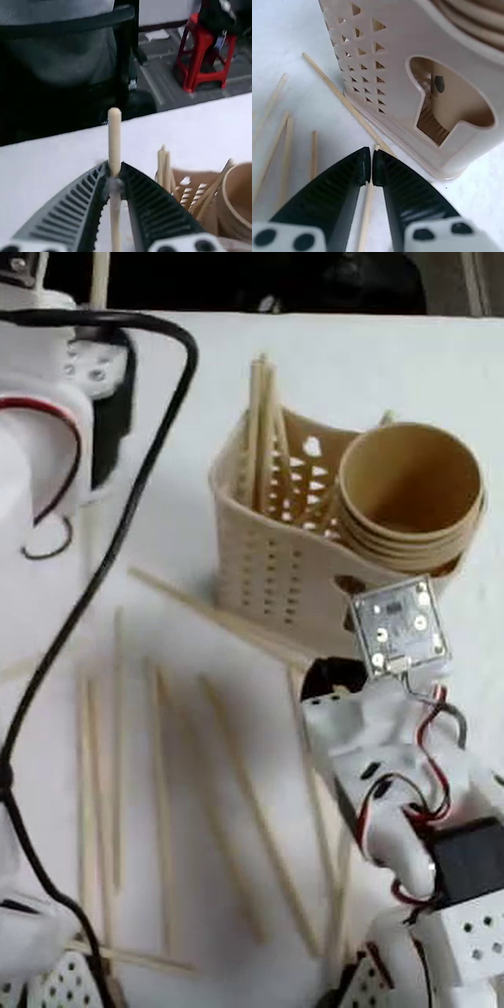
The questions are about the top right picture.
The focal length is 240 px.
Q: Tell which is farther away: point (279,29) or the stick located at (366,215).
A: Point (279,29).
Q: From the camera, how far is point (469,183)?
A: Approx. 8.3 inches.
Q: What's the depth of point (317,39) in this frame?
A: Approx. 11.1 inches.
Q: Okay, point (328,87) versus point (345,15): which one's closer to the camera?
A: Point (345,15).
